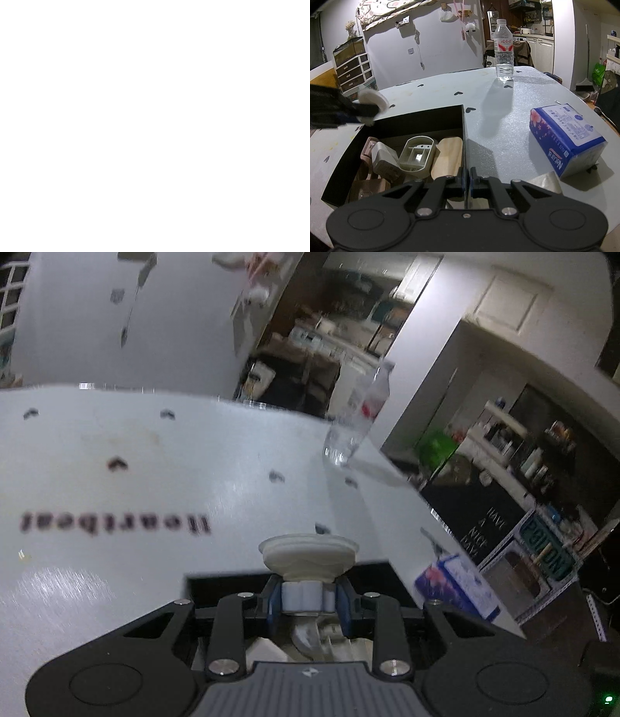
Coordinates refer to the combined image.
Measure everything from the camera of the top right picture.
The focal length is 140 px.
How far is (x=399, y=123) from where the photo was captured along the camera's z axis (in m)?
0.232

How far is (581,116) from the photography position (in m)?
0.178

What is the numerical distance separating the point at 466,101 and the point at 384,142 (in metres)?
0.229

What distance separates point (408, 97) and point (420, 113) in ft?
0.967

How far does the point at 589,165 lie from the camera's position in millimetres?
157

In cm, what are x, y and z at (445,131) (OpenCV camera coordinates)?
(-3.9, -0.5, 24.3)

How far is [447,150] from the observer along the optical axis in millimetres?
204

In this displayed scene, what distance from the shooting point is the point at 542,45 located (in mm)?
1665

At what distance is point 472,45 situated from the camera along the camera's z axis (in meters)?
1.133

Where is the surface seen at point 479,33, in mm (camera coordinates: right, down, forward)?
(104, -901, 1051)

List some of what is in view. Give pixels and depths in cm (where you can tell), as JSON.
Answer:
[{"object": "white charger block", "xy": [384, 161], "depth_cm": 17.3}, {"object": "water bottle", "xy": [503, 52]}, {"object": "beige oval shell", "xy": [416, 157], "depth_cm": 19.9}, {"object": "blue tissue pack", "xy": [566, 140], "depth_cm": 15.5}, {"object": "black box", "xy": [464, 135]}, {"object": "white heart-print table", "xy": [494, 108], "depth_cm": 32.9}]

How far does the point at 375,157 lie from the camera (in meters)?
0.181

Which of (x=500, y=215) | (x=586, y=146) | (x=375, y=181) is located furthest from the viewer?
(x=375, y=181)

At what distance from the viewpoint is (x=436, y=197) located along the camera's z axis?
0.066 m

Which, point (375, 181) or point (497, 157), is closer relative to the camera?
point (375, 181)

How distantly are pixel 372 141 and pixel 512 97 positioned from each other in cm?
34.3

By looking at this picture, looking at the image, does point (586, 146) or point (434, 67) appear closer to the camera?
point (586, 146)

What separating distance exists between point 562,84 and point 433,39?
1589 millimetres
